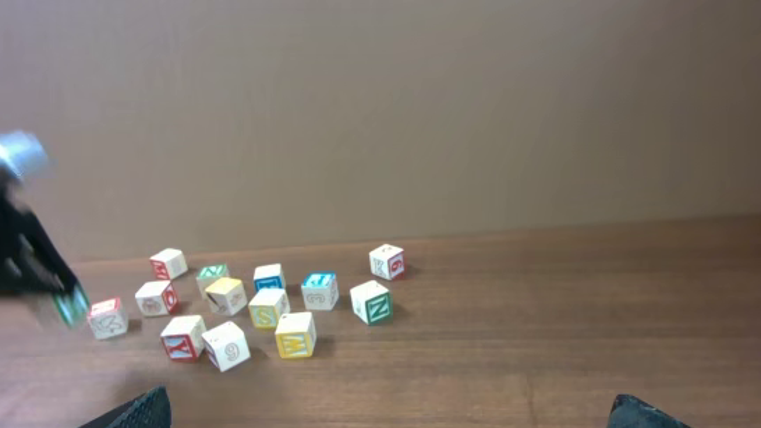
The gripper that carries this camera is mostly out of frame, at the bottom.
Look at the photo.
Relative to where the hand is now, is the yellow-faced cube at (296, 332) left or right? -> left
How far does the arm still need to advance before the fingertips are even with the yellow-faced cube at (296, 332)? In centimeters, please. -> 26.8 centimeters
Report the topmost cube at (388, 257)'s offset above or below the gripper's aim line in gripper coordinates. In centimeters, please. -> 15.4 centimeters down
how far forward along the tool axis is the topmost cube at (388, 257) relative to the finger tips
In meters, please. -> 0.403 meters
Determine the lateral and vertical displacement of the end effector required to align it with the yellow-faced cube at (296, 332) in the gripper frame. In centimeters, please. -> 8.5 centimeters left, 16.5 centimeters down
